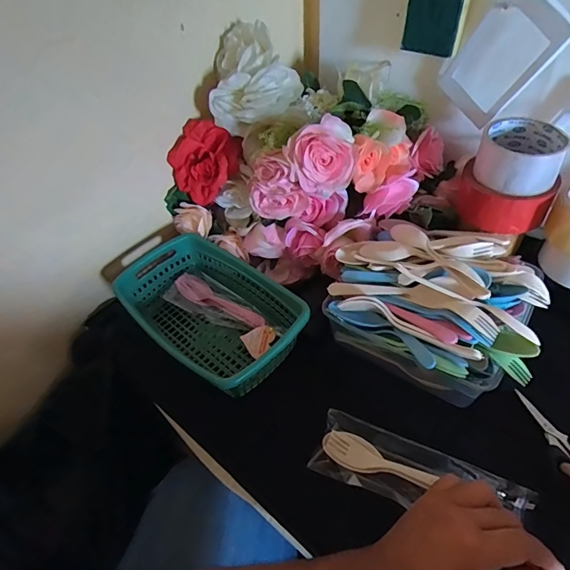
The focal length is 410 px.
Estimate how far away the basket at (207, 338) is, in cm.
52.4
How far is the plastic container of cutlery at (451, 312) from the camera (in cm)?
47.3
